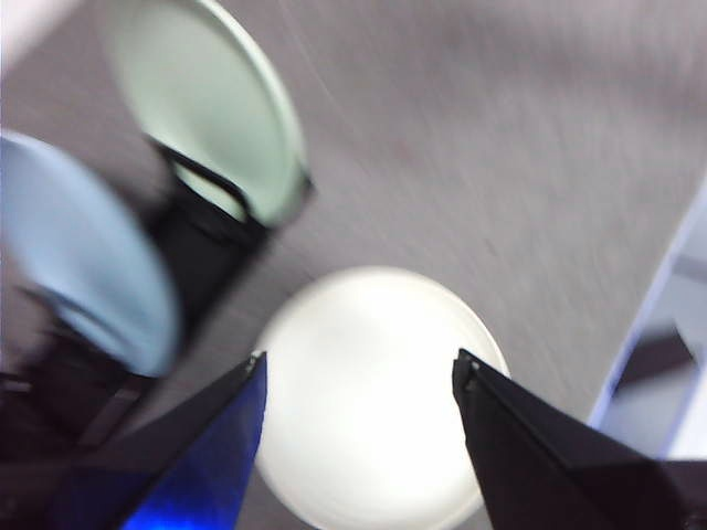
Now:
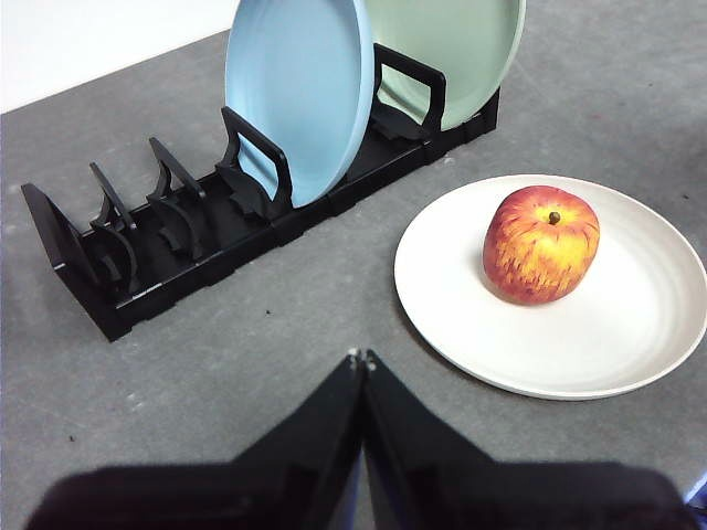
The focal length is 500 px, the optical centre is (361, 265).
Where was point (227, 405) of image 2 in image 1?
out of view
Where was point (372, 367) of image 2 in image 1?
on the gripper
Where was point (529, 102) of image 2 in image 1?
[345, 153]
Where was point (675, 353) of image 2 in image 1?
hidden
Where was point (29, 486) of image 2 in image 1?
out of view
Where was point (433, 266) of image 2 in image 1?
[283, 404]
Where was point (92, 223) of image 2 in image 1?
out of view
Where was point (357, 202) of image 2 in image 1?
[203, 327]
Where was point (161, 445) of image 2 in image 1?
out of view
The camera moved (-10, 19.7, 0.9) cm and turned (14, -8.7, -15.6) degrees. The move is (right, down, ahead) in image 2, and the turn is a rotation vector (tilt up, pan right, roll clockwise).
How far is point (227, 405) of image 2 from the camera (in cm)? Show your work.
Same point in image 1: out of view, so can't triangulate
Depth ≈ 32.6 cm
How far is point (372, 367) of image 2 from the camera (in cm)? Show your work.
Same point in image 1: it moves with the camera, so can't triangulate
Depth ≈ 11.8 cm
